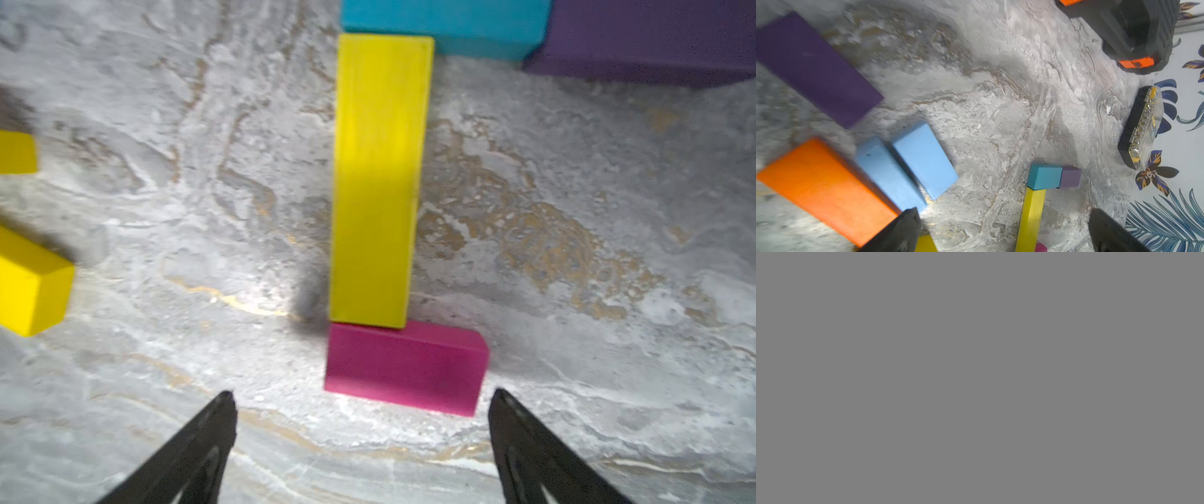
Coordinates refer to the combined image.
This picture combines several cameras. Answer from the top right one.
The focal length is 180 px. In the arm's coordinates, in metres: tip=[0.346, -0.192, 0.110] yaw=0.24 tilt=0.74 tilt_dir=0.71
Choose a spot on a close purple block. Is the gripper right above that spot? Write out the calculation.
Close purple block: at (814, 69)
Going straight down, the gripper lands at: (944, 167)
Offset right in the picture ≈ -0.071 m
Offset up in the picture ≈ 0.075 m
Picture right, in the arm's axes = (cos(yaw), sin(yaw)) = (cos(0.24), sin(0.24)) = (0.971, 0.238)
Picture up, in the arm's axes = (-sin(yaw), cos(yaw)) = (-0.238, 0.971)
Move = offset right * picture right + offset up * picture up = -0.071 * (0.971, 0.238) + 0.075 * (-0.238, 0.971) = (-0.087, 0.056) m
New position = tip + move = (0.346, -0.192) + (-0.087, 0.056) = (0.259, -0.136) m
Length of the move = sqrt((-0.087)^2 + 0.056^2) = 0.103 m
Lined up (within 0.02 m)? 0.103 >= 0.02, so no
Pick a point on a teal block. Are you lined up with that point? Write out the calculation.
Teal block: at (1044, 177)
Going straight down, the gripper lands at: (944, 167)
Offset right in the picture ≈ 0.139 m
Offset up in the picture ≈ -0.050 m
Picture right, in the arm's axes = (cos(yaw), sin(yaw)) = (cos(0.24), sin(0.24)) = (0.971, 0.238)
Picture up, in the arm's axes = (-sin(yaw), cos(yaw)) = (-0.238, 0.971)
Move = offset right * picture right + offset up * picture up = 0.139 * (0.971, 0.238) + (-0.050) * (-0.238, 0.971) = (0.147, -0.015) m
New position = tip + move = (0.346, -0.192) + (0.147, -0.015) = (0.493, -0.207) m
Length of the move = sqrt(0.147^2 + (-0.015)^2) = 0.148 m
Lined up (within 0.02 m)? 0.148 >= 0.02, so no
